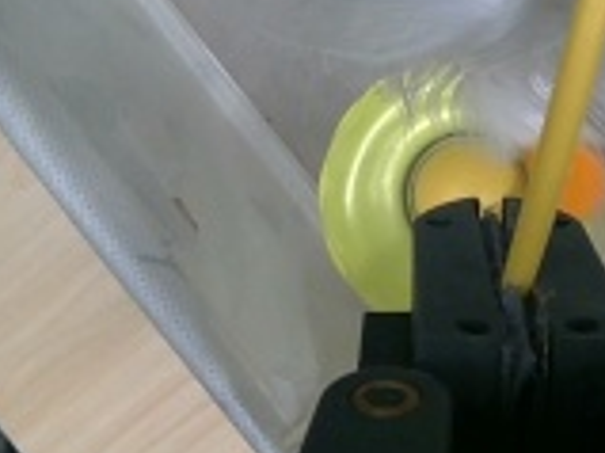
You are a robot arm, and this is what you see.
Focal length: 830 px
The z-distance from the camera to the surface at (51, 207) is 39.5 cm.
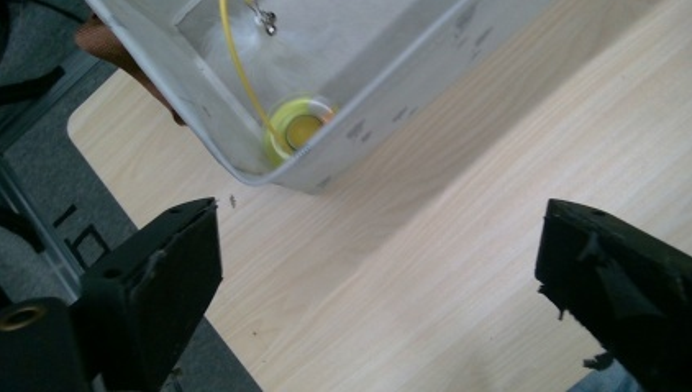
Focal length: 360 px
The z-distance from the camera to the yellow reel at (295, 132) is 35.4 cm.
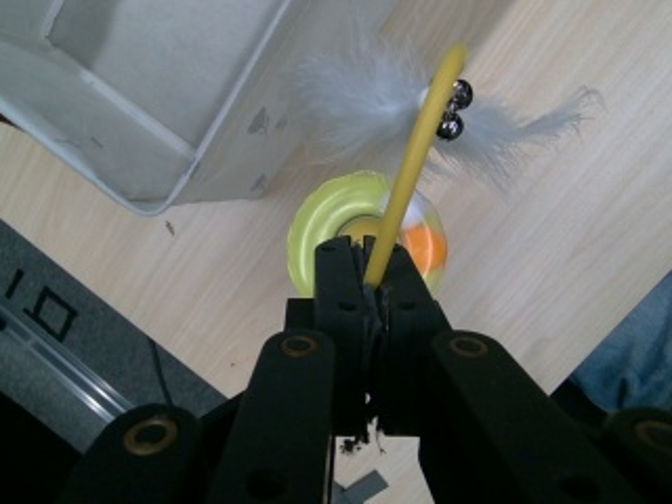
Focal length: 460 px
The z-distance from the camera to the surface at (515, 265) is 40.9 cm.
